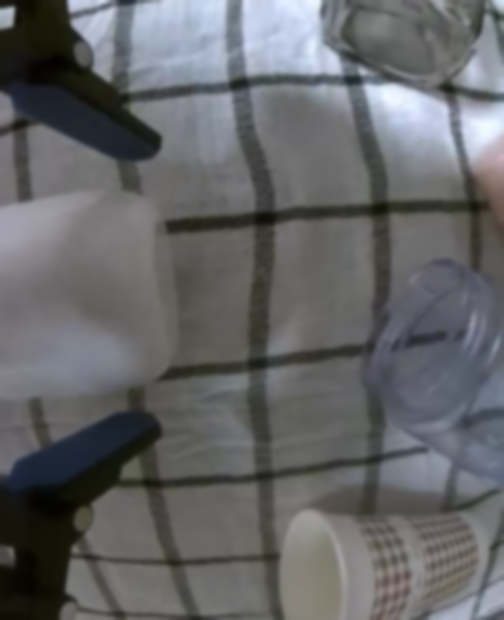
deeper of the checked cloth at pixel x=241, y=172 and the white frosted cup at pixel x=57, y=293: The checked cloth.
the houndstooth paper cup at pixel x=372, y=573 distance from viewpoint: 0.109 m.
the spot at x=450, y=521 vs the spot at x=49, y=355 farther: The spot at x=450, y=521.
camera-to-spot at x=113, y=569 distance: 0.165 m.
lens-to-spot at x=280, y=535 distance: 0.165 m.
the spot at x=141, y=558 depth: 0.164 m.
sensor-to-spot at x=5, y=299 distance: 0.082 m.
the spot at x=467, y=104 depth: 0.139 m.
